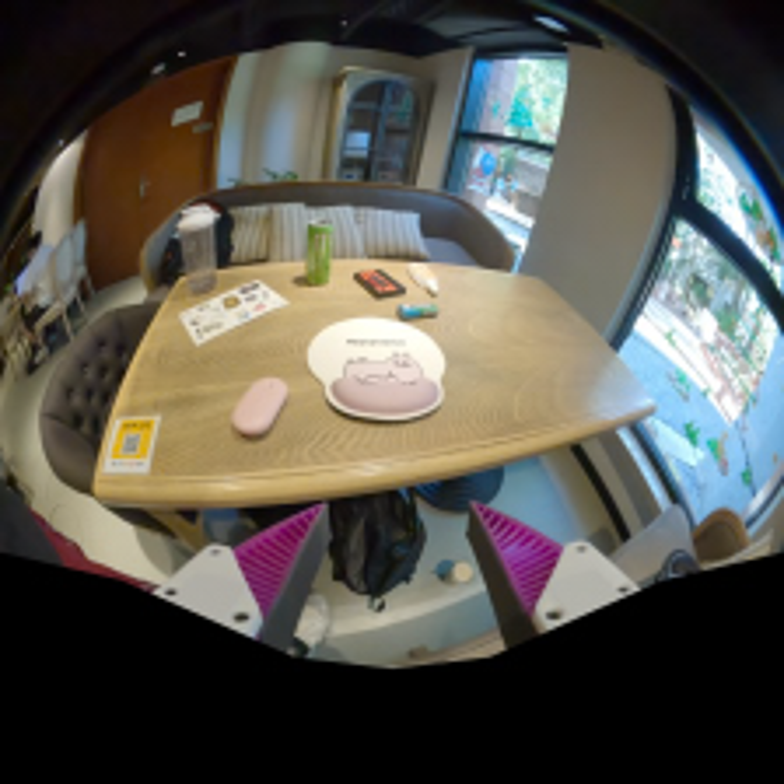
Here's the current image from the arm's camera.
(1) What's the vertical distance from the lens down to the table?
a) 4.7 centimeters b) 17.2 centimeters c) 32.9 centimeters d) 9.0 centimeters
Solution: c
